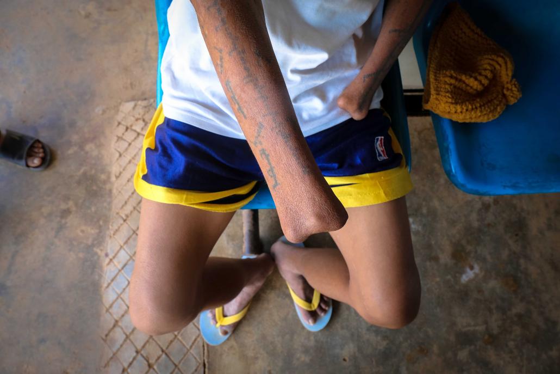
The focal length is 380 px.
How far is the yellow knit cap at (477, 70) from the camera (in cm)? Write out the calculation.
Opposite edges: (458, 3), (459, 122)
True size ≈ 25.0 cm
Size in pixels = sqrt((459 - 458)^2 + (122 - 3)^2) = 119 px
Depth = focal length * true size / size in pixels = 380 * 25.0 / 119 = 79.8 cm
